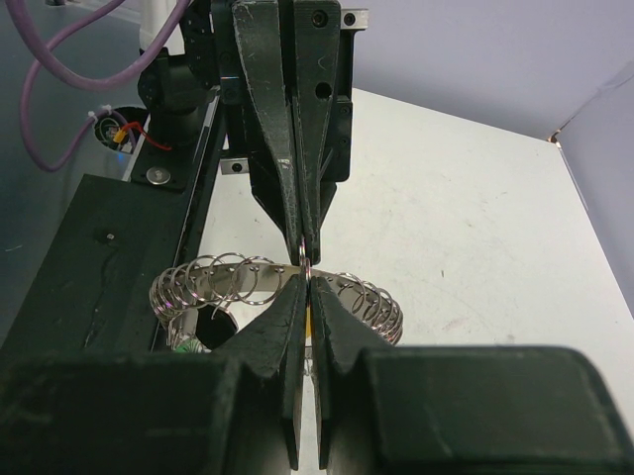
how far apart the spot at (382, 273) and the spot at (443, 164)
A) 288 millimeters
B) 201 millimeters
Answer: A)
The spot at (566, 304) is it farther from camera than the spot at (443, 164)?
A) Yes
B) No
Answer: B)
Give me the direct distance from the spot at (140, 325) to the spot at (595, 328).
A) 1439 millimeters
B) 657 millimeters
Answer: B)
camera-to-spot at (595, 328) minus camera-to-spot at (140, 325)?
A) 87 millimeters
B) 403 millimeters
C) 187 millimeters
Answer: C)
The spot at (382, 273) is less than 1000 millimeters from camera, true?
A) No
B) Yes
Answer: B)
Are the camera and the spot at (355, 136) more than 1000 millimeters apart?
A) No
B) Yes
Answer: A)
How far does the camera sit from the spot at (92, 130)?
A) 120 millimeters
B) 536 millimeters
C) 56 millimeters
D) 253 millimeters
Answer: B)
How far are the spot at (566, 304) and the spot at (92, 130) from each other?
A) 757 millimeters
B) 1638 millimeters
Answer: A)
